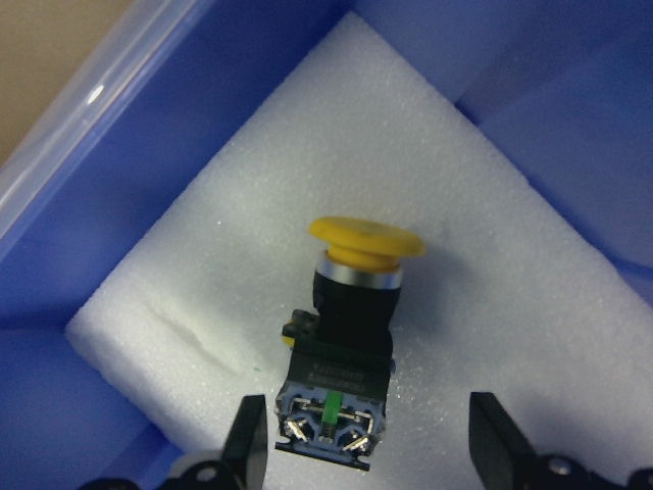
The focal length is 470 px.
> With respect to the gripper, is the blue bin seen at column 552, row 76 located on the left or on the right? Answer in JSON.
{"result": "right"}
